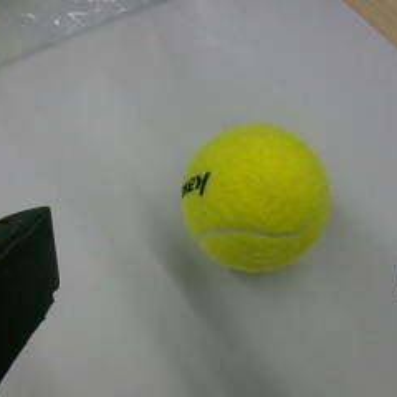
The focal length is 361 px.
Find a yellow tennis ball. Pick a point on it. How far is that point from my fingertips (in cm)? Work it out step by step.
Where the fingertips would meet: pixel (228, 219), depth ~ 11.2 cm
Yellow tennis ball: pixel (255, 199), depth ~ 12.9 cm
Forward = object depth - fingertip depth = 12.9 - 11.2 = 1.7 cm
Right of the fingertips ~ 1.1 cm
Down from the fingertips ~ -0.6 cm
Total distance = sqrt(forward**2 + right**2 + down**2) = sqrt(1.7**2 + 1.1**2 + (-0.6)**2) = 2.1 cm
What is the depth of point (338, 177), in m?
0.205
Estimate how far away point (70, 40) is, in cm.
23.6
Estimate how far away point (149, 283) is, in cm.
17.7
